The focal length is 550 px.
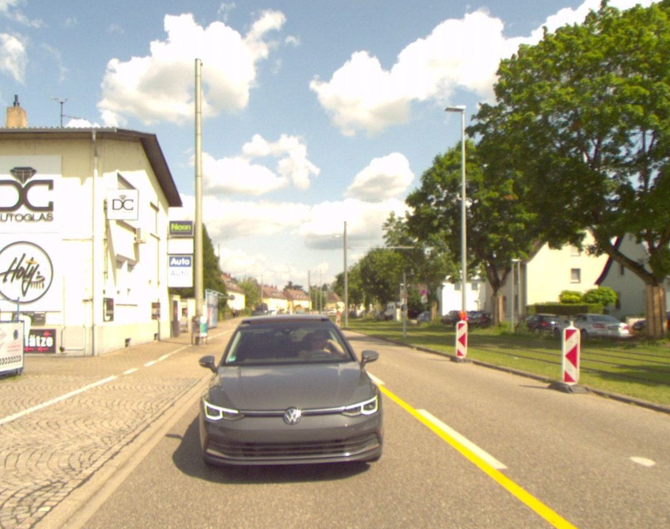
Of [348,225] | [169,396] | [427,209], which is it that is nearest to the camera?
[169,396]

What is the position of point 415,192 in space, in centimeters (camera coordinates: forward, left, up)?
(4384, -579, 534)

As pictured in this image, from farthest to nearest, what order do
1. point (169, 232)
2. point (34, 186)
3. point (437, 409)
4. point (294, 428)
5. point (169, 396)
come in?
1. point (169, 232)
2. point (34, 186)
3. point (169, 396)
4. point (437, 409)
5. point (294, 428)

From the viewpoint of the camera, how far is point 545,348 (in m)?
23.3

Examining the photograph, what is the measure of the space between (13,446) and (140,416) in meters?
2.20

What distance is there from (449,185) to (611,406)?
3077 cm

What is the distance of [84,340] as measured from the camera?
1696 cm

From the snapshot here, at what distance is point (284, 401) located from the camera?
4971 millimetres

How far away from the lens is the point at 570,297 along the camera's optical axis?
162 ft

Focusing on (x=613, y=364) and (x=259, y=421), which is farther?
(x=613, y=364)

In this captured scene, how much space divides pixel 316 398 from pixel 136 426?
12.6 feet

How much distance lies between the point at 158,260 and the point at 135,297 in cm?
408

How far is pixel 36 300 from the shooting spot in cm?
1692

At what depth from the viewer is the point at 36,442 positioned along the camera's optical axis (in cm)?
639

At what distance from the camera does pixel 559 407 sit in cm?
957

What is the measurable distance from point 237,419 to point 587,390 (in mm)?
8688

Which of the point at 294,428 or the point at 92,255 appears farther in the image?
the point at 92,255

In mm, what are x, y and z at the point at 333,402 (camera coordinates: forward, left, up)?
(4929, 41, -1258)

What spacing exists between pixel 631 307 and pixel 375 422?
49.9 meters

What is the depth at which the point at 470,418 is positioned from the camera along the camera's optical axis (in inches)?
324

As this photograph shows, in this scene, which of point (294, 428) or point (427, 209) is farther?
point (427, 209)

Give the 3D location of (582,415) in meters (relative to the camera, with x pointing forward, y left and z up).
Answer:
(8.78, -3.75, -2.34)

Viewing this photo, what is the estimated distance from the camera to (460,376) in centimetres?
1380
